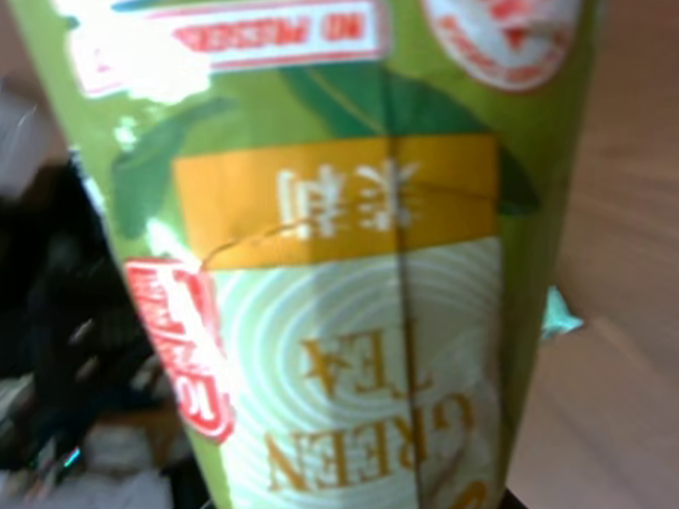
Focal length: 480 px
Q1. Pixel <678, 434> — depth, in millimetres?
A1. Depth: 296 millimetres.

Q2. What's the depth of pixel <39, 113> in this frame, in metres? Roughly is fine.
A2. Looks like 0.20 metres.

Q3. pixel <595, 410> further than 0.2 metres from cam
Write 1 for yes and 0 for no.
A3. 1

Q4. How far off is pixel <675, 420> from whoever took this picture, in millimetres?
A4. That's 299 millimetres.

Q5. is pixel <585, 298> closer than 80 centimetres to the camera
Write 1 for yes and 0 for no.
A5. 1

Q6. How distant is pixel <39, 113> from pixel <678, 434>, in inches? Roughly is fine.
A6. Straight line: 16 inches.

